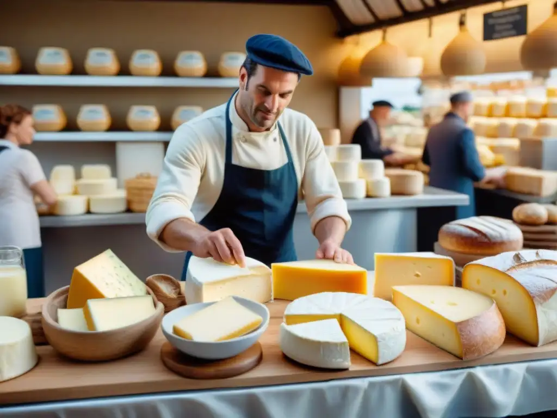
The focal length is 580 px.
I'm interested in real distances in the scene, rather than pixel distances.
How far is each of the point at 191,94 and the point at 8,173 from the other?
2279 mm

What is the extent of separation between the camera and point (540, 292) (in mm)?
1631

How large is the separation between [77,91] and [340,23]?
2610 millimetres

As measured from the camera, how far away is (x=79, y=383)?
1339 millimetres

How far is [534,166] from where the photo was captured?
17.4ft

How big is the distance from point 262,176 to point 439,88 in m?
5.55

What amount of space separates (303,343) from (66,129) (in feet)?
14.6

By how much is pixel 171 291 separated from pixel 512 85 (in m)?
5.74

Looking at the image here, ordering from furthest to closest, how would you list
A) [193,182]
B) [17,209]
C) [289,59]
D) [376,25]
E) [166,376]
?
[376,25], [17,209], [193,182], [289,59], [166,376]

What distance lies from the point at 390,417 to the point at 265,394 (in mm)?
327

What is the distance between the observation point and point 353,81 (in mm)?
5457

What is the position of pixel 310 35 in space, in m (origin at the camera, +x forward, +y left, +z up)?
(5.77, -0.32, 1.73)

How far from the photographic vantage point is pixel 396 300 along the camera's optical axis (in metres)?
1.79

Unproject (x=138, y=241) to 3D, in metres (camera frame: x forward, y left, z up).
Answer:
(4.05, 0.98, -0.23)

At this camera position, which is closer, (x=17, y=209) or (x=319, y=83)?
(x=17, y=209)

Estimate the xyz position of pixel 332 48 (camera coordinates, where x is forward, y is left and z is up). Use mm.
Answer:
(5836, -545, 1619)

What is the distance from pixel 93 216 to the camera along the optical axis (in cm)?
380

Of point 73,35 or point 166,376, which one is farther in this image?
point 73,35

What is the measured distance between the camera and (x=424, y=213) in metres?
5.15

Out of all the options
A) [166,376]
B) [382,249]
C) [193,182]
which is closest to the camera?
[166,376]

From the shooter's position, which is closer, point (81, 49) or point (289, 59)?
point (289, 59)

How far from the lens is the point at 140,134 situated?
485cm

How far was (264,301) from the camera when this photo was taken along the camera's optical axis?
1907mm
